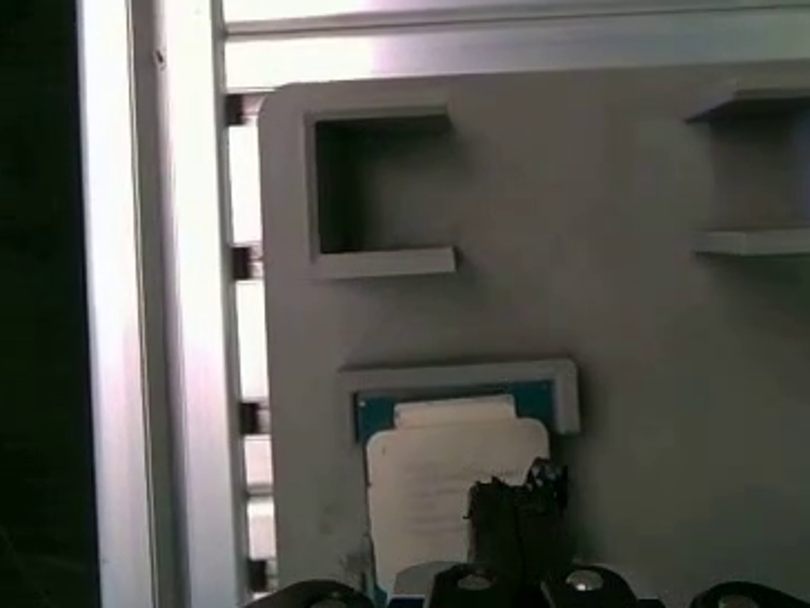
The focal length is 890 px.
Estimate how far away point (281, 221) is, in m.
0.224
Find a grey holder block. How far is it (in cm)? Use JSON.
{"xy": [799, 152], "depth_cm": 21.9}
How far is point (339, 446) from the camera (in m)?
0.219
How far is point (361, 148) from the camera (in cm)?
22.4
